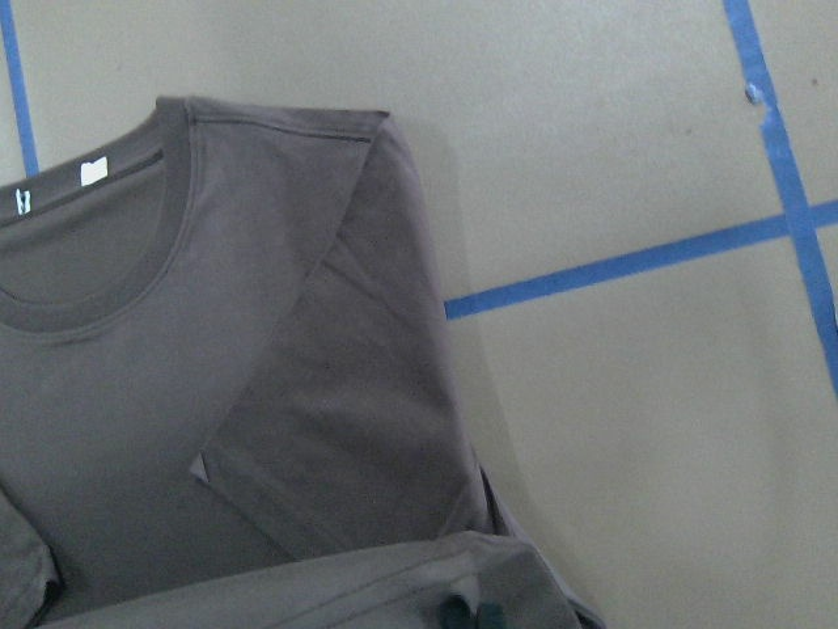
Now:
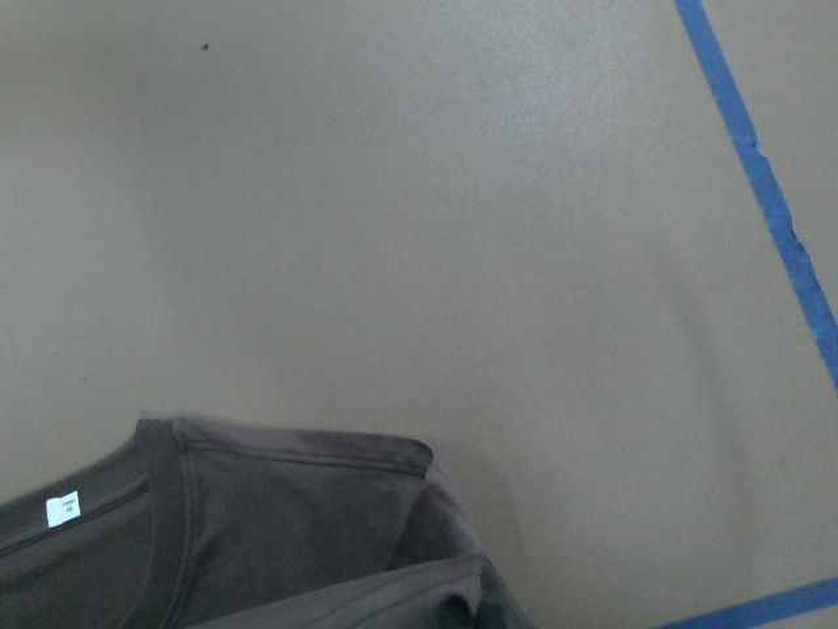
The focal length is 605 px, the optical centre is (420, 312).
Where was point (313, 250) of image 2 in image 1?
out of view
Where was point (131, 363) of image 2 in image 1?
[156, 53]
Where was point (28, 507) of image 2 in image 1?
[66, 171]
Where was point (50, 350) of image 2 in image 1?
[92, 44]
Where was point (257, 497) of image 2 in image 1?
[248, 161]
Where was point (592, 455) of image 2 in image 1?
[529, 128]
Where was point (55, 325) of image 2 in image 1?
[97, 23]
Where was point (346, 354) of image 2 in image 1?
[331, 43]
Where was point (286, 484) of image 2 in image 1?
[272, 150]
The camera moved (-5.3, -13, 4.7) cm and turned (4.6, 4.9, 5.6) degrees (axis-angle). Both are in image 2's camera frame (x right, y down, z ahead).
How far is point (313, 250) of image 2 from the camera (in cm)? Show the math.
Same point in image 1: out of view, so can't triangulate
Depth ≈ 28.6 cm
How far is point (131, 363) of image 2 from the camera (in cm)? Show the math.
Same point in image 1: (156, 53)
Lens distortion: small
Without the rotation = (156, 53) rotated by (-4.6, -4.9, -5.6) degrees = (78, 128)
Shift in y = 128 − 363 = -235 px
Pixels from centre = 128 − 312 = -184 px
Depth = (focal length × move down − pixels from centre × move ahead) ÷ shift = (605 × (-13) − (-184) × 4.7) ÷ (-235) = (-7865 − (-864.8)) ÷ (-235) = -7000.2 ÷ (-235) = 29.8 cm
